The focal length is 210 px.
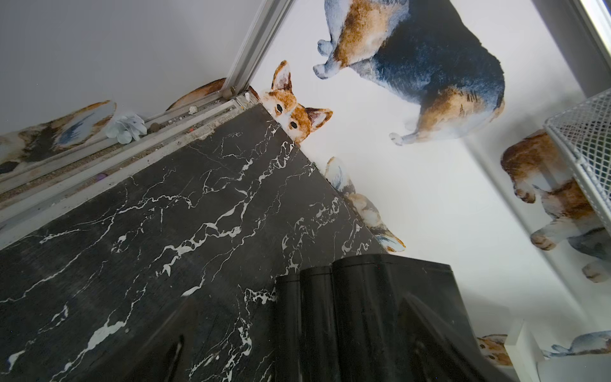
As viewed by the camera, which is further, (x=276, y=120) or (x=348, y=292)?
(x=276, y=120)

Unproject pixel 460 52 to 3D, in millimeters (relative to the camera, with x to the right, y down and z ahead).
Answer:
(230, -180, 305)

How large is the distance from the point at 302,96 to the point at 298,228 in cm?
25.5

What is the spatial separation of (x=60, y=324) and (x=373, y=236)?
20.06 inches

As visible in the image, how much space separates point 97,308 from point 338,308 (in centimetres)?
23.0

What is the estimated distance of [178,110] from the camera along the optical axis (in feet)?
1.287

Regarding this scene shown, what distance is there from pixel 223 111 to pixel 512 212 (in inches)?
22.27

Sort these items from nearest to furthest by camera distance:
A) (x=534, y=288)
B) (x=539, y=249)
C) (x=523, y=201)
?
(x=523, y=201)
(x=539, y=249)
(x=534, y=288)

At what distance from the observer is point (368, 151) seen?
17.60 inches

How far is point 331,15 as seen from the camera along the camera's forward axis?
0.349m

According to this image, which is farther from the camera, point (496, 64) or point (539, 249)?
point (539, 249)

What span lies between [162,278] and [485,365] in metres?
0.281

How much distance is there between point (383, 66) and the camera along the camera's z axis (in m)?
0.356

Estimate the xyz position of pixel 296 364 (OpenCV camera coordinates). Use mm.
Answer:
(-3, 182, 235)

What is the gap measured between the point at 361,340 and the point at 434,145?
1.330 ft

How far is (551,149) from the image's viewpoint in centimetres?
31.8

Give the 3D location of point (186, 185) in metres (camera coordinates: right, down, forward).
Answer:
(-0.159, -0.001, 0.300)

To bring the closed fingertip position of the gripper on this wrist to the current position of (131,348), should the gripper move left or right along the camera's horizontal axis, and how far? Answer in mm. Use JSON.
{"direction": "left", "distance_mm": 50}

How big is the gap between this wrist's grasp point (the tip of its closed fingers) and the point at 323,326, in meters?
0.149

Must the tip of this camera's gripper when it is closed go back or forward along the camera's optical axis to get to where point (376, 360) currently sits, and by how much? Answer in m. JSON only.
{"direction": "back", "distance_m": 0.035}

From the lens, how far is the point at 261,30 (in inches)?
15.12

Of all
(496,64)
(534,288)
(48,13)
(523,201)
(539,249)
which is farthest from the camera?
(534,288)

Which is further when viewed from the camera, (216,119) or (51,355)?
(216,119)

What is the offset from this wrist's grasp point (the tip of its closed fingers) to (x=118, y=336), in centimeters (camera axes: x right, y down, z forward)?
(-17.3, 8.4, 11.0)

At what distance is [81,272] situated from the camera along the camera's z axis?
0.678 ft

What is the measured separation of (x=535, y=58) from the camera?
27.7 cm

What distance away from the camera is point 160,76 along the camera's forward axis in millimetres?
303
